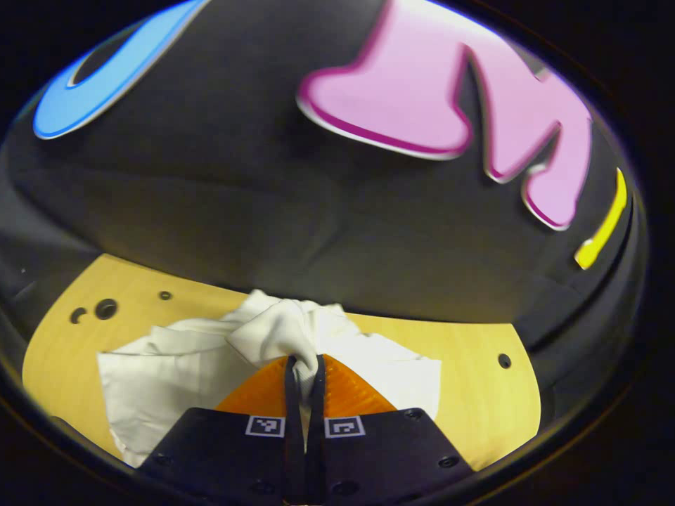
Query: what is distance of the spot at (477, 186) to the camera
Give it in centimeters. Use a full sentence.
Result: The spot at (477, 186) has a depth from the camera of 15.9 cm.
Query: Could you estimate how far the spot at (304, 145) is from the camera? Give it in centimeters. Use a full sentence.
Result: From the viewpoint of this photo, the spot at (304, 145) is 14.3 cm away.
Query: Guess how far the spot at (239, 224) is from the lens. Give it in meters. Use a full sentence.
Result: The depth of the spot at (239, 224) is 0.207 m.
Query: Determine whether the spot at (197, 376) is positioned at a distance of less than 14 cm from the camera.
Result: No
